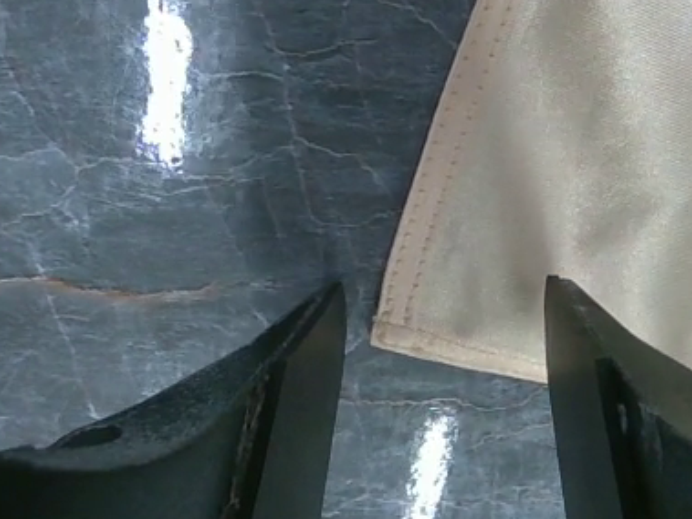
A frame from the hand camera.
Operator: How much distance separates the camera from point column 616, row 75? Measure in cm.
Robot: 13.2
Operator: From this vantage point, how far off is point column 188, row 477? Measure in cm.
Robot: 6.7
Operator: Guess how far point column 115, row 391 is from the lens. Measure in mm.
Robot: 166
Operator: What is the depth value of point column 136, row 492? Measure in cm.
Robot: 5.7
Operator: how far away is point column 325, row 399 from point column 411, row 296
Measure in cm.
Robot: 3.4
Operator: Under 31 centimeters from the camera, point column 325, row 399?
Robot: Yes.
